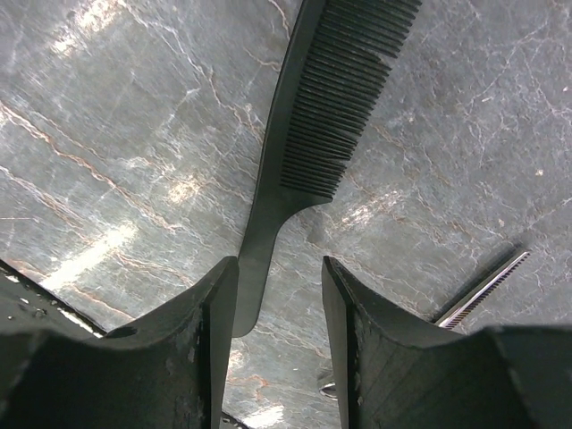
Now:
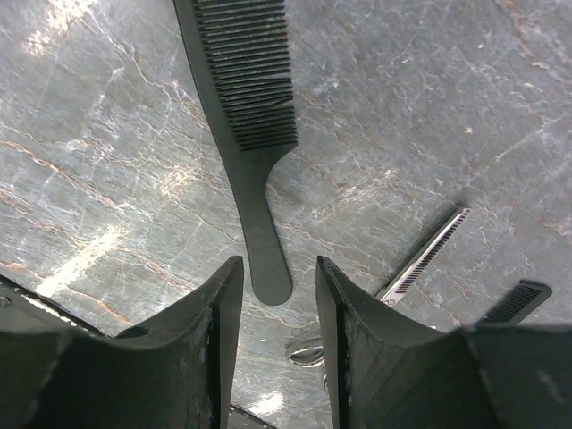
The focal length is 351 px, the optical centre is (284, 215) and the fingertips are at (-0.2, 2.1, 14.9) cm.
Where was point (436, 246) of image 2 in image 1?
[490, 287]
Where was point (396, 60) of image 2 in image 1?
[476, 98]
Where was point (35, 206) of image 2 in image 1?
[86, 221]
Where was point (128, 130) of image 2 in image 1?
[192, 151]
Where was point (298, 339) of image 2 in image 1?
[331, 370]
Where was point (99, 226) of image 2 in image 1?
[147, 245]
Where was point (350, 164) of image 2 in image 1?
[413, 199]
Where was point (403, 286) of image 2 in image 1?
[450, 325]
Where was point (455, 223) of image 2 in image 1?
[514, 266]
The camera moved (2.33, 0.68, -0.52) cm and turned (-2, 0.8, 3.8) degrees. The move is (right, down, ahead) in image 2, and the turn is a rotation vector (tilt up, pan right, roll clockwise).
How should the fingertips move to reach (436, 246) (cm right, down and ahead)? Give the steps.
In image 1: (490, 287)
Lens distortion: small
With the camera's turn undone = (490, 287) rotated by (2, -0.8, -3.8) degrees = (486, 260)
Shift in x = 486 − 436 = 50 px
Pixels from centre = 486 − 284 = 202 px
Depth = (focal length × move right − pixels from centre × move ahead) ÷ shift = (351 × 2.33 − 202 × (-0.52)) ÷ 50 = (817.83 − (-105.04)) ÷ 50 = 922.87 ÷ 50 = 18.5 cm
Right of the camera = (x − centre x) × depth ÷ focal length = (436 − 284) × 18.5 ÷ 351 = 8.0 cm
Down from the camera = (y − centre y) × depth ÷ focal length = (246 − 215) × 18.5 ÷ 351 = 1.6 cm
Offset = (right, down, depth) − fingertips = (8.0, 1.6, 18.5) − (-0.2, 2.1, 14.9) = (8.2, -0.5, 3.6) cm
Between the fingers? no
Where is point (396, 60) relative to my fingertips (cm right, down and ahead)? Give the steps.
In image 1: (476, 98)
Lens distortion: small
With the camera's turn undone = (476, 98) rotated by (2, -0.8, -3.8) degrees = (464, 73)
Shift in x = 464 − 396 = 68 px
Pixels from centre = 464 − 284 = 180 px
Depth = (focal length × move right − pixels from centre × move ahead) ÷ shift = (351 × 2.33 − 180 × (-0.52)) ÷ 68 = (817.83 − (-93.6)) ÷ 68 = 911.43 ÷ 68 = 13.4 cm
Right of the camera = (x − centre x) × depth ÷ focal length = (396 − 284) × 13.4 ÷ 351 = 4.3 cm
Down from the camera = (y − centre y) × depth ÷ focal length = (60 − 215) × 13.4 ÷ 351 = -5.9 cm
Offset = (right, down, depth) − fingertips = (4.3, -5.9, 13.4) − (-0.2, 2.1, 14.9) = (4.5, -8.0, -1.5) cm
Between the fingers? no
